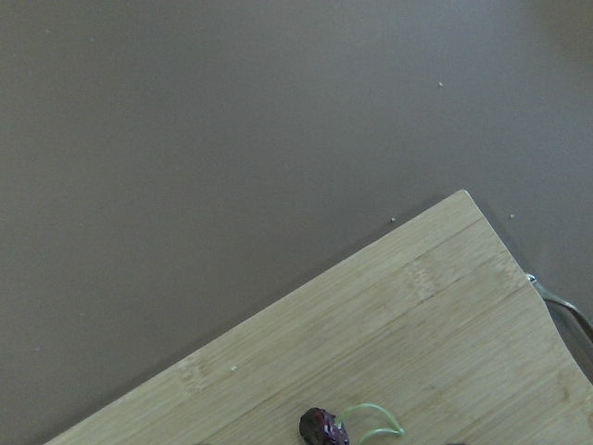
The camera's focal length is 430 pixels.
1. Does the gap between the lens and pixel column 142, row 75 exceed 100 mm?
yes
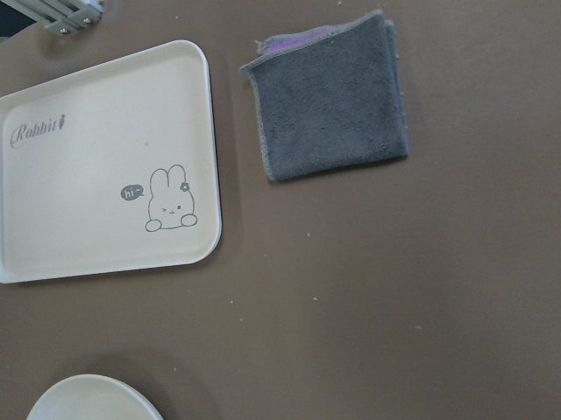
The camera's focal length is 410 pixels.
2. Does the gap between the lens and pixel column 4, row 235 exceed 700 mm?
no
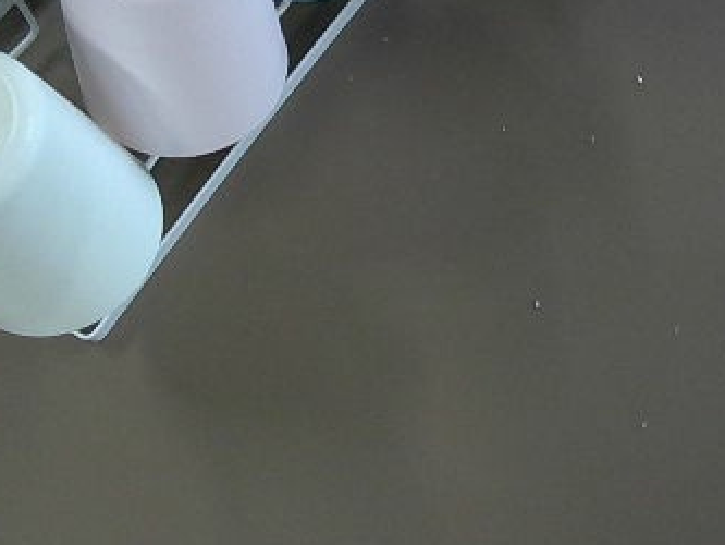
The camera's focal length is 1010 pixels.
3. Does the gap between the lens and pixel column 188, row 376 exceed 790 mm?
no
